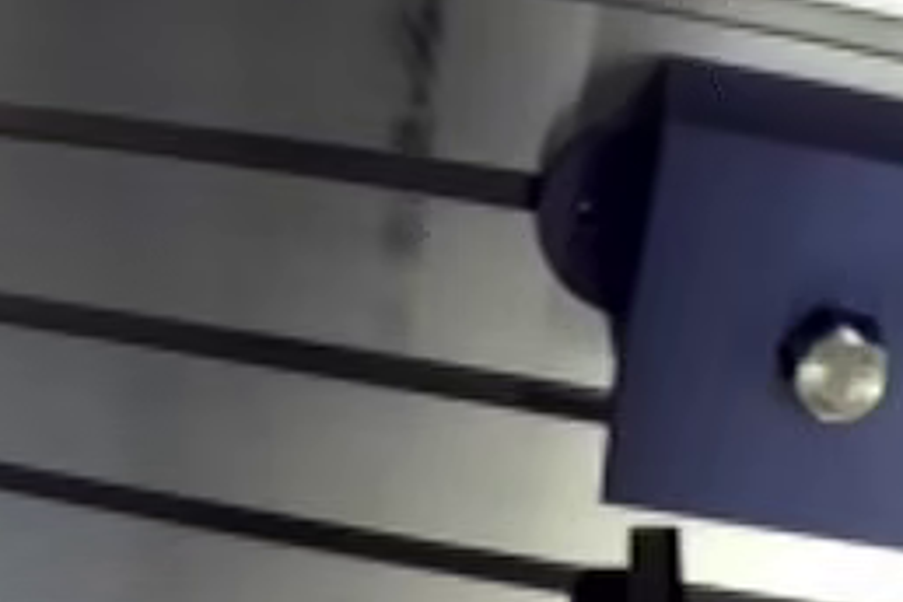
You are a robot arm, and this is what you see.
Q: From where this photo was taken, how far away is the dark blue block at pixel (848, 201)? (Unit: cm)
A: 22.9 cm.
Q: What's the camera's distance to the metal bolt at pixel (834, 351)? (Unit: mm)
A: 232 mm.
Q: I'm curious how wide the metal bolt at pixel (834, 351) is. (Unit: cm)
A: 1.8 cm.
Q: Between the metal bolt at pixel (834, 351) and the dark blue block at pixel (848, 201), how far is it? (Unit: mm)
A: 26 mm.
